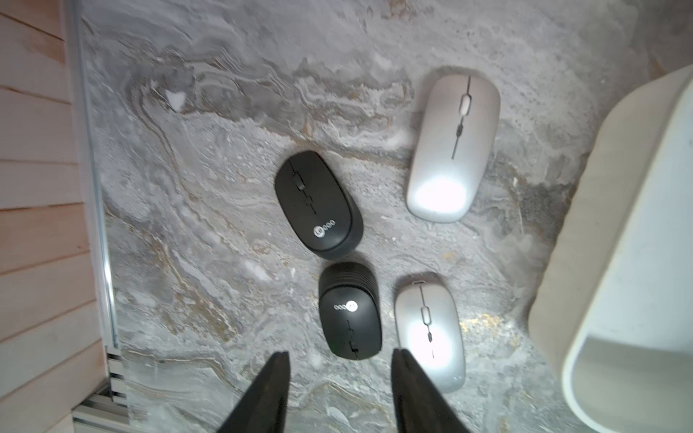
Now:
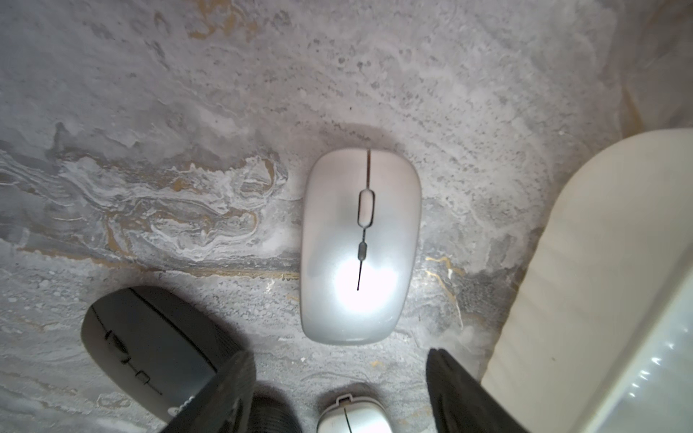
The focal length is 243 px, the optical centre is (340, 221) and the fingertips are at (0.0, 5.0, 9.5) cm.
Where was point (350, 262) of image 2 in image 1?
[448, 143]
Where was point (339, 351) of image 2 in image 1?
[421, 237]
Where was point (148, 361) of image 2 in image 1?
[314, 190]
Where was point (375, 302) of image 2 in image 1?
[461, 178]
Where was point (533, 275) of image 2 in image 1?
[583, 183]
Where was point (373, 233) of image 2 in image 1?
[467, 123]
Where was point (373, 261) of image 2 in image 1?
[464, 144]
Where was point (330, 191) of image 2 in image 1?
[442, 98]
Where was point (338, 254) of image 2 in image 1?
[441, 137]
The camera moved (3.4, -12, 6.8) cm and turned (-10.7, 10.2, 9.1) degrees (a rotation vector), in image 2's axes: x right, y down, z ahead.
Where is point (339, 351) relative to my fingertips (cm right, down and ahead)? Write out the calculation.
Match in image 1: (421, 237)
Lens distortion: small
With the camera's turn undone = (421, 237) rotated by (10.7, -10.2, -9.1) degrees = (374, 183)
Disparity in y = 183 − 351 = -168 px
Pixels from centre = 183 − 221 = -38 px
Depth = (focal length × move down − pixels from centre × move ahead) / disparity = (243 × (-12) − (-38) × 6.8) / (-168) = (-2916 − (-258.4)) / (-168) = -2657.6 / (-168) = 15.8 cm
Right of the camera ≈ 0.0 cm
Down from the camera ≈ 7.9 cm
From the fingertips = (right, down, depth) − fingertips = (0.0, 7.9, 15.8) − (0.0, 5.0, 9.5) = (0.0, 2.9, 6.3) cm
Between the fingers? no
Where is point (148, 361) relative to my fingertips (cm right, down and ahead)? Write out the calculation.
Match in image 1: (314, 190)
Lens distortion: small
With the camera's turn undone = (314, 190) rotated by (10.7, -10.2, -9.1) degrees = (258, 149)
Disparity in y = 149 − 361 = -212 px
Pixels from centre = 149 − 221 = -72 px
Depth = (focal length × move down − pixels from centre × move ahead) / disparity = (243 × (-12) − (-72) × 6.8) / (-212) = (-2916 − (-489.6)) / (-212) = -2426.4 / (-212) = 11.4 cm
Right of the camera ≈ -9.0 cm
Down from the camera ≈ 6.1 cm
From the fingertips = (right, down, depth) − fingertips = (-9.0, 6.1, 11.4) − (0.0, 5.0, 9.5) = (-9.0, 1.1, 1.9) cm
Between the fingers? no
